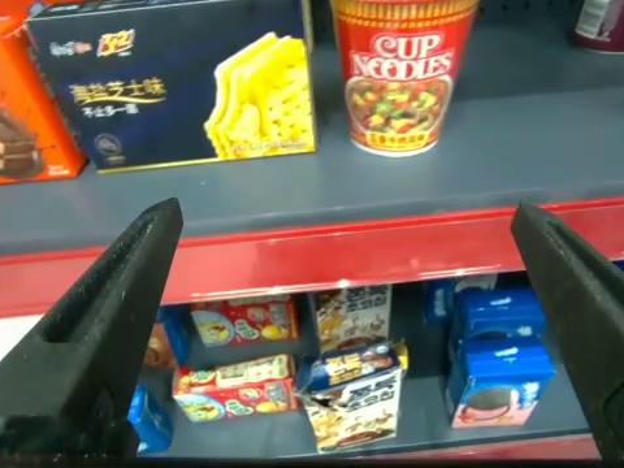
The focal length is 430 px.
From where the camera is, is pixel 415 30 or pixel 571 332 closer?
pixel 571 332

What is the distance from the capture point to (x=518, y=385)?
0.494 meters

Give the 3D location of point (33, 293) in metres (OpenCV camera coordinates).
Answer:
(-0.181, 0.039, 0.273)

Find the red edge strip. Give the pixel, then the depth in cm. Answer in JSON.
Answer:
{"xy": [351, 254], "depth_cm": 26.2}

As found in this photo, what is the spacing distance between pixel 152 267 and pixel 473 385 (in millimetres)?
482

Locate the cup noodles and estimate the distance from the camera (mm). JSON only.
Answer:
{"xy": [402, 72], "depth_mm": 252}

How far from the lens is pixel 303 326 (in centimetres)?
68.4

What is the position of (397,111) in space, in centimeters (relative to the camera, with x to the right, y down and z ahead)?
(5.5, -7.9, 27.3)

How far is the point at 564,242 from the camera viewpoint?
0.103m

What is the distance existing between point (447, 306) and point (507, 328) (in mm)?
127

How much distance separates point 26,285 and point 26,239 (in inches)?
1.17

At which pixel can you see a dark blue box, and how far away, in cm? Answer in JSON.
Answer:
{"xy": [178, 85], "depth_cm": 26.8}

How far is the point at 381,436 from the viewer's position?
553 mm

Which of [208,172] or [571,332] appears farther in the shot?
[208,172]

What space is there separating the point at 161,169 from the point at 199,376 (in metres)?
0.337

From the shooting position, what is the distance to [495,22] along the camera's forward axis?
18.56 inches

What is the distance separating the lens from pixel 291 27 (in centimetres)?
25.0

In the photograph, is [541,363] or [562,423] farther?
[562,423]

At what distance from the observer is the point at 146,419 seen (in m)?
0.523

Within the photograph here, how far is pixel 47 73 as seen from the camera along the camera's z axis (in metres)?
0.260
